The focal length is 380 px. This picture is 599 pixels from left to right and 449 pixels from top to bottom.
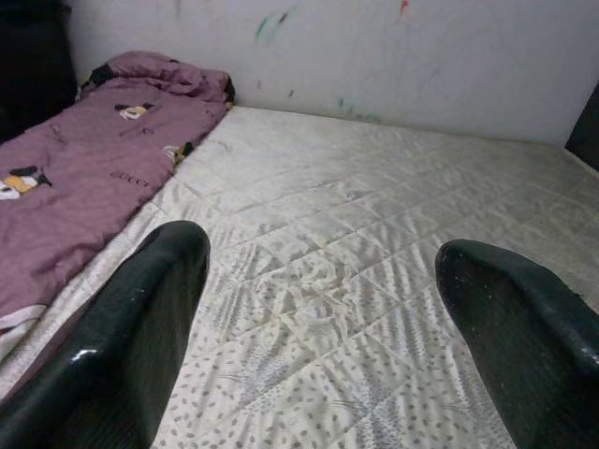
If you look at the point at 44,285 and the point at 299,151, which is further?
the point at 299,151

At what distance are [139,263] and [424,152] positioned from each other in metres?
1.236

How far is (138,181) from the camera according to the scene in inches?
33.59

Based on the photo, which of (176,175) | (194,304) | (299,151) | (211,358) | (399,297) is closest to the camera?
(194,304)

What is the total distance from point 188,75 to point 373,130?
2.174ft

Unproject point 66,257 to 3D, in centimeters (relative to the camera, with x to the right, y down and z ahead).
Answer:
(-39.1, 5.4, 63.3)

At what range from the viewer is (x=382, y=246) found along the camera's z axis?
0.779 m

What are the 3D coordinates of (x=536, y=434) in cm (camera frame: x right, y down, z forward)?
(4.1, 3.6, 6.5)

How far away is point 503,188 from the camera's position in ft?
3.479

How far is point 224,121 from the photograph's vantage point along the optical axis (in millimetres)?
1256

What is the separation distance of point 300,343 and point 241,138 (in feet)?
2.474

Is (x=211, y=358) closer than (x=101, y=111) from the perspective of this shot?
Yes

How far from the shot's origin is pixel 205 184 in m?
0.911

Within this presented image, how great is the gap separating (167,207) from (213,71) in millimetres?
672

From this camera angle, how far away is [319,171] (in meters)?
1.022

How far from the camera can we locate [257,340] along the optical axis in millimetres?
564

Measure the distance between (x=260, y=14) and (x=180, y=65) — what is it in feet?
1.054

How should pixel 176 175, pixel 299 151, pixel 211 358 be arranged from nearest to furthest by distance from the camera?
1. pixel 211 358
2. pixel 176 175
3. pixel 299 151

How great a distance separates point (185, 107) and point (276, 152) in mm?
364

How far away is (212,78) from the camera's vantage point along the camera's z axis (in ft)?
4.171

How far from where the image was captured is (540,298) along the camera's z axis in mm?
66

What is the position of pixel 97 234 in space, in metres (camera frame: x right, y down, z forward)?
(-0.371, 0.016, 0.693)

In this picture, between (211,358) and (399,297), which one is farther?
(399,297)
